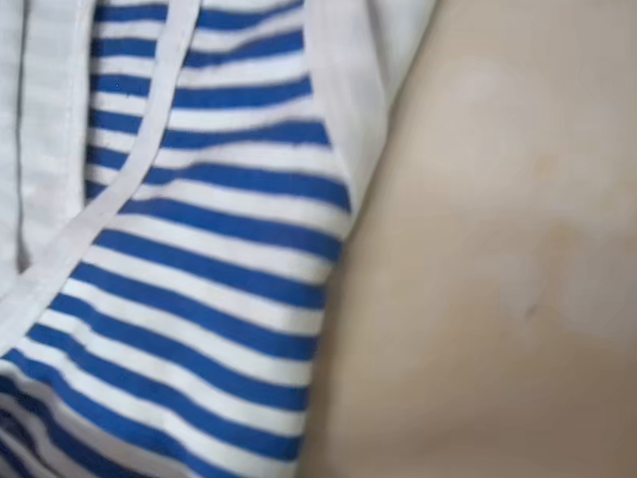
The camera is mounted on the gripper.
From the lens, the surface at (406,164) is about 10.7 centimeters away.
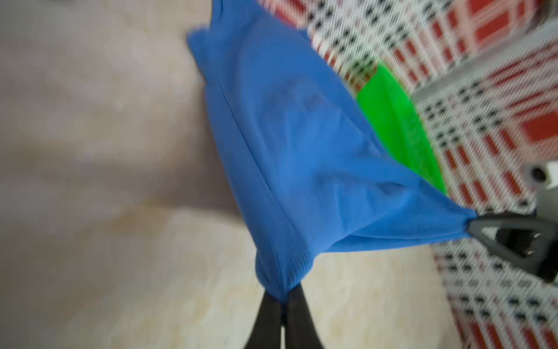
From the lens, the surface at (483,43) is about 57.7 centimeters away.
